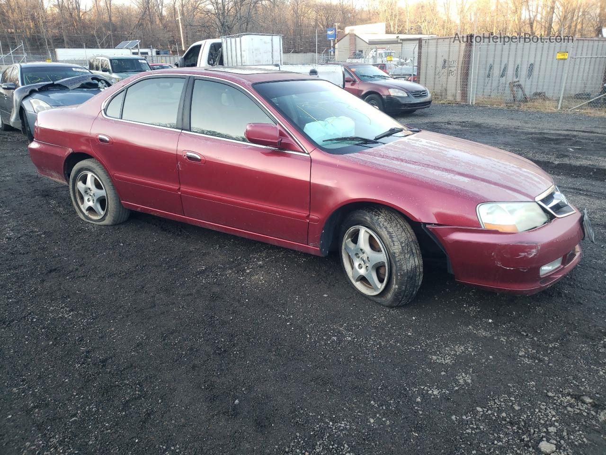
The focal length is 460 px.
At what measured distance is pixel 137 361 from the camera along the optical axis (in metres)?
2.74

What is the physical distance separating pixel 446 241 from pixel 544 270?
0.64 metres

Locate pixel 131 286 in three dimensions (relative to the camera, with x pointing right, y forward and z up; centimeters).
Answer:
(-136, 365, -47)

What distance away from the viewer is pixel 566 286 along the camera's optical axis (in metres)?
3.49

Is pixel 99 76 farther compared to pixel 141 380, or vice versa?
pixel 99 76

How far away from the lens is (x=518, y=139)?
9.67 meters

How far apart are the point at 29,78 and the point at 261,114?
8775 mm

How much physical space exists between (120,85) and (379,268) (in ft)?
10.4

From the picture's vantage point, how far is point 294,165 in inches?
135

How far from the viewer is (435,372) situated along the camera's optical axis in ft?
8.57

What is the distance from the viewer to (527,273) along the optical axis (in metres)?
2.86

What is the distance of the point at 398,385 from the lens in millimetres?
2512

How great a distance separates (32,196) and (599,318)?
250 inches

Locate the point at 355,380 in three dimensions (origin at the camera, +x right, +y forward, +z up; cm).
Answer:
(29, 255, -85)

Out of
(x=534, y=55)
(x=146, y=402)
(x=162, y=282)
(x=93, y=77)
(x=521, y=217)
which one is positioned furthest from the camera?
(x=534, y=55)

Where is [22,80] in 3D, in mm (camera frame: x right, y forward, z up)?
(-6052, 9859, 3156)

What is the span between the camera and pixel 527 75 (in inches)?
656

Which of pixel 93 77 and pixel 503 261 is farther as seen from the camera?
pixel 93 77

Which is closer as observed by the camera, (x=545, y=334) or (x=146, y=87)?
(x=545, y=334)

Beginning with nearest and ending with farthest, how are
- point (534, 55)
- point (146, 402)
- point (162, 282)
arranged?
point (146, 402), point (162, 282), point (534, 55)

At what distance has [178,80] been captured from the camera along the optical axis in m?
4.14

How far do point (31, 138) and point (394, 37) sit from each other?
40.6 meters

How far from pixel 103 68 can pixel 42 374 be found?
56.1 feet
